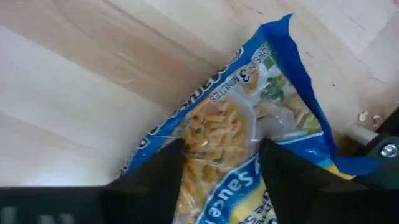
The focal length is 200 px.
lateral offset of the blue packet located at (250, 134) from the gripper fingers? Right: 1.2 centimetres
